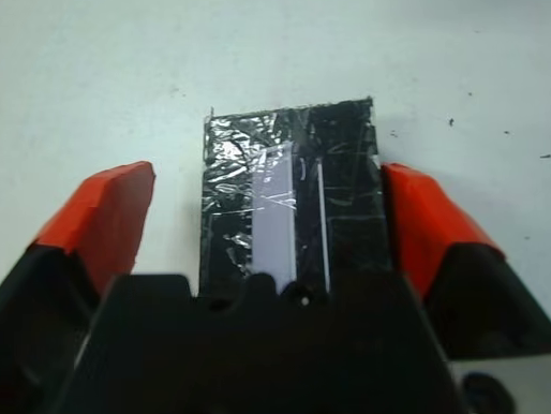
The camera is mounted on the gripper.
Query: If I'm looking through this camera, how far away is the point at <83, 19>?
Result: 14.0 centimeters or so.
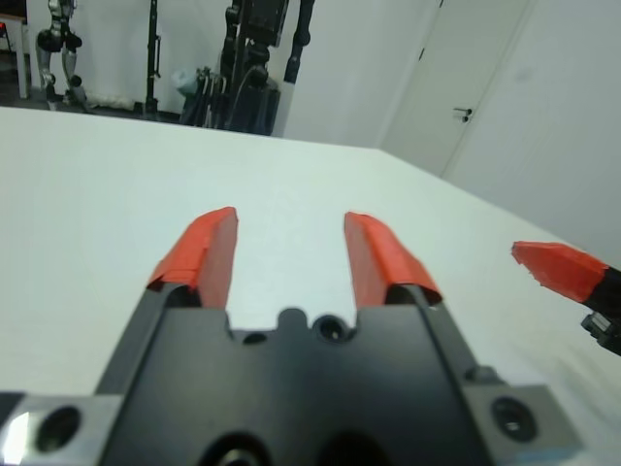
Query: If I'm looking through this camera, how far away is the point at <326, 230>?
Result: 36.8 centimeters or so.
